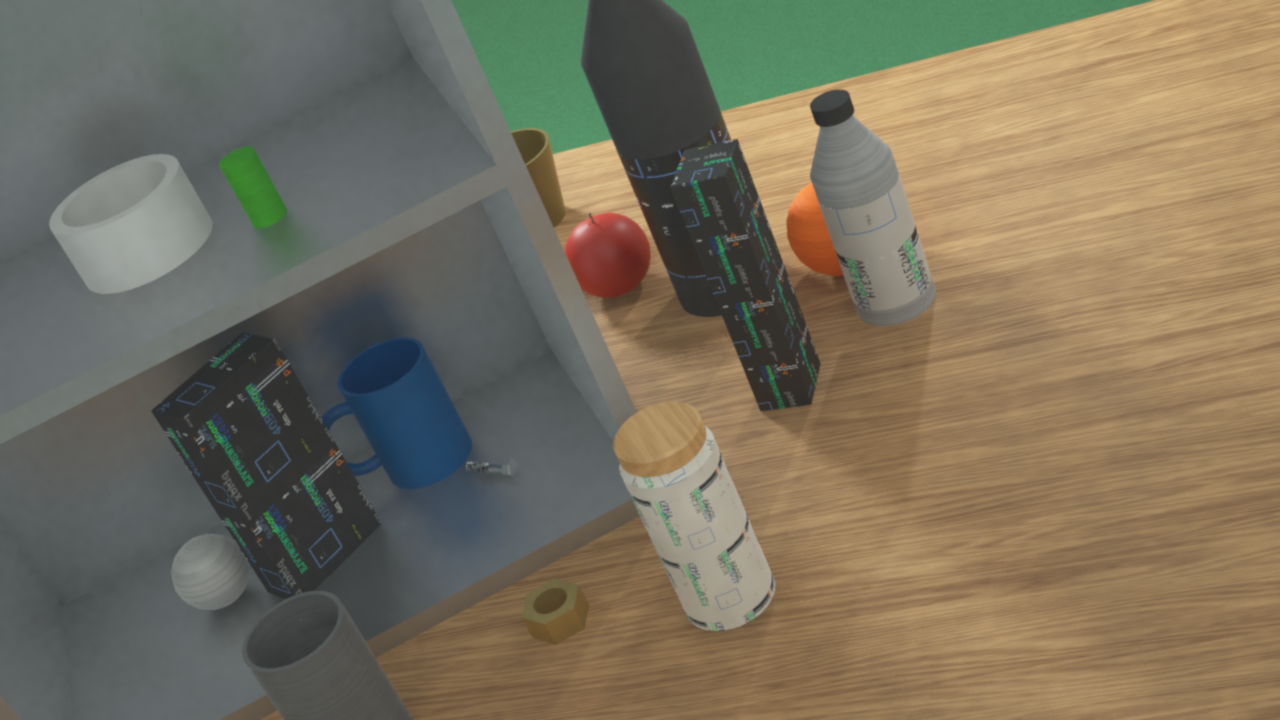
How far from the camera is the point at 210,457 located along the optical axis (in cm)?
121.4

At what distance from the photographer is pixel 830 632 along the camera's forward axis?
1098 millimetres

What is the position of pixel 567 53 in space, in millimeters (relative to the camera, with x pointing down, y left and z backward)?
(-736, 174, -4204)

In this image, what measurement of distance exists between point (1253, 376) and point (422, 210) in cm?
55.2

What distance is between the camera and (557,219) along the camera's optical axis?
1658 mm

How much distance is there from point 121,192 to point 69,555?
340 mm

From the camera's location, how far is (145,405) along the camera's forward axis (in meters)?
1.351

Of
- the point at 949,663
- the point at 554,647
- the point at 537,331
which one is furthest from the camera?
the point at 537,331

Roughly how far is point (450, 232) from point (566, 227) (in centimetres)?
28.9

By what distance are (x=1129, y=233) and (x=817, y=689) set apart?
0.475 meters

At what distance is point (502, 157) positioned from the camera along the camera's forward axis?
1.102 metres

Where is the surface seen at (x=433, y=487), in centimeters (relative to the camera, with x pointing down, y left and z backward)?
(9.8, 15.9, -135.1)

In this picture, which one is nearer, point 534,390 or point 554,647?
point 554,647

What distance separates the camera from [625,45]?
1306mm

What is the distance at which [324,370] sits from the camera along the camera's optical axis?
1.389 meters

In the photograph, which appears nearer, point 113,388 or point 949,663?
point 949,663

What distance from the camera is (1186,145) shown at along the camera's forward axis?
1393 millimetres
